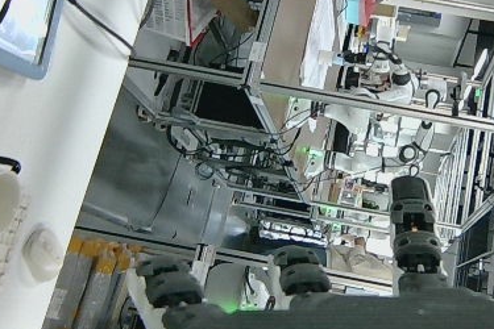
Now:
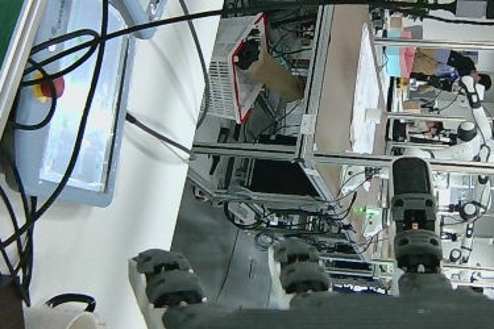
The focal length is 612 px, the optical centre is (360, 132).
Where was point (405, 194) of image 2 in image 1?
moved
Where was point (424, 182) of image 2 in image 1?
moved
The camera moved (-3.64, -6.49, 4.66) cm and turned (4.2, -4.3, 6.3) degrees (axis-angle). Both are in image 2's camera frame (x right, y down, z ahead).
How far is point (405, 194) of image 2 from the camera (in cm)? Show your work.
In image 1: it moved, so can't triangulate
Depth: about 24.8 cm
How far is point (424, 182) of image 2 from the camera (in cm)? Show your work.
In image 1: it moved, so can't triangulate
Depth: about 25.2 cm
